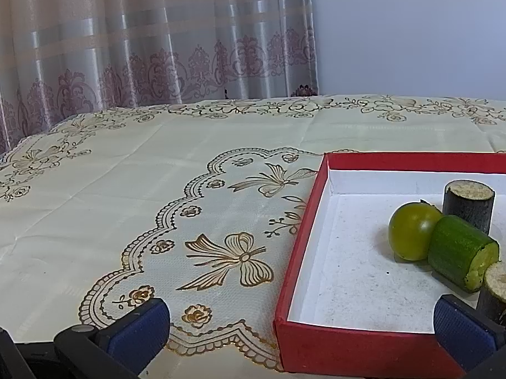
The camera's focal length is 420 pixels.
Query: Let's figure out how wide the green round fruit @ <412, 222> is. In meters, please.
Result: 0.026 metres
Query: What's the distance to the red-rimmed box @ <381, 177> from the camera position in meters?
Result: 0.326 metres
